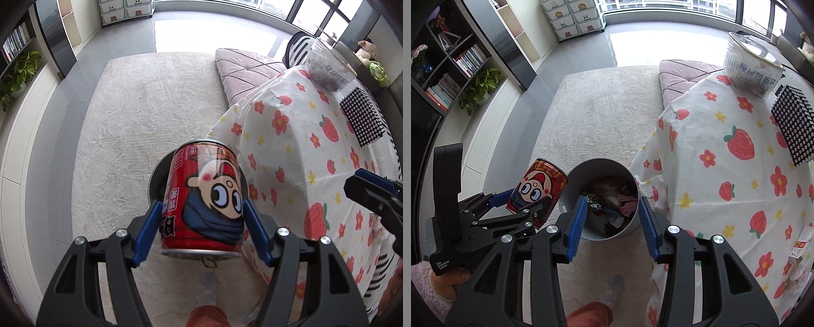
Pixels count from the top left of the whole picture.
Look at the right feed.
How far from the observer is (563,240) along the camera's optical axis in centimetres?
7.3

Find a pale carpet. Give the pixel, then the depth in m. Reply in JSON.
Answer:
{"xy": [602, 113], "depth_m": 0.863}

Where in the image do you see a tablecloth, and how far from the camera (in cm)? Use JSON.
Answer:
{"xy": [726, 176], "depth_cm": 22.5}

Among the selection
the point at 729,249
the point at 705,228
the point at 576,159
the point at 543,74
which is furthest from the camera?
the point at 543,74

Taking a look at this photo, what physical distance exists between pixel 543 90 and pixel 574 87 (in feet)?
1.176

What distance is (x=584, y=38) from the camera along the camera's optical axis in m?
1.549

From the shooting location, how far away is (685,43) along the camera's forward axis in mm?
1103

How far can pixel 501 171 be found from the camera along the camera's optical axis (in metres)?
0.896

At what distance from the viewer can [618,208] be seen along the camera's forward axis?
1.749 feet

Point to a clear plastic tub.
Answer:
(751,73)

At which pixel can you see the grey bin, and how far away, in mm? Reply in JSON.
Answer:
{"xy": [576, 176], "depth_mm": 461}

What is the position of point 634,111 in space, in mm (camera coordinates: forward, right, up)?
(821, 125, 282)

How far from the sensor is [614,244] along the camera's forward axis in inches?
22.90

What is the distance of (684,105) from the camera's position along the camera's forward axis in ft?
1.017

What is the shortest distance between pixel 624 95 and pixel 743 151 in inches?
30.93

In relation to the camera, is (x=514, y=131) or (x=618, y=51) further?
(x=618, y=51)

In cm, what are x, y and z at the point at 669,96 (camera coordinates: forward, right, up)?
(70.4, 29.3, 33.6)

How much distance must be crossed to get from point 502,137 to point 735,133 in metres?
1.430

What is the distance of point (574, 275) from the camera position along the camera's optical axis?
55.0 centimetres

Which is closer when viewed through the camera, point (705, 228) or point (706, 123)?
point (705, 228)

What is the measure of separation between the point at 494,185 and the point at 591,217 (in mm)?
811
